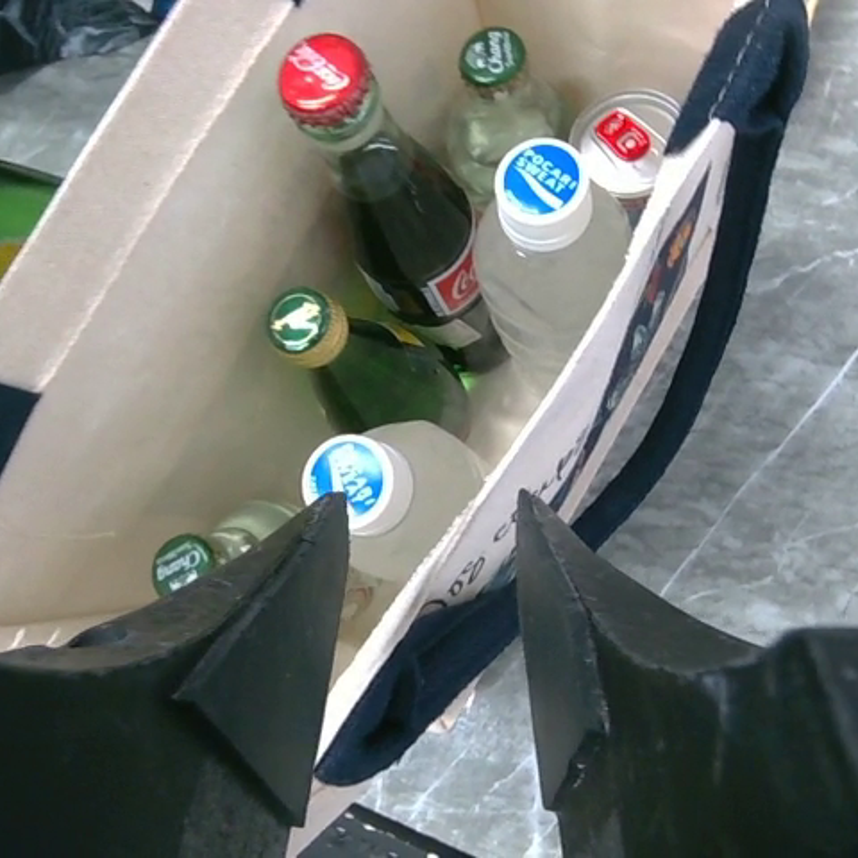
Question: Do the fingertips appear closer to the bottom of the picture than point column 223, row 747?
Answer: no

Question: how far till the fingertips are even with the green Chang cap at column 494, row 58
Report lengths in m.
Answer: about 0.208 m

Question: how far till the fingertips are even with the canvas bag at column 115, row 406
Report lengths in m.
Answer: about 0.081 m

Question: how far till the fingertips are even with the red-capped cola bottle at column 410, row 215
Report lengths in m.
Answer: about 0.145 m

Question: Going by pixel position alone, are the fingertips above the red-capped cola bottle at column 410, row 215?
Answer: no

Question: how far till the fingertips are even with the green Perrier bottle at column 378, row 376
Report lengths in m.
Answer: about 0.127 m

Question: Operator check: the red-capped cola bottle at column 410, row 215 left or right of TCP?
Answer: left

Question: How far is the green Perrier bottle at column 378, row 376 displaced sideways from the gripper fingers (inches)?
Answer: left by 1.1 in

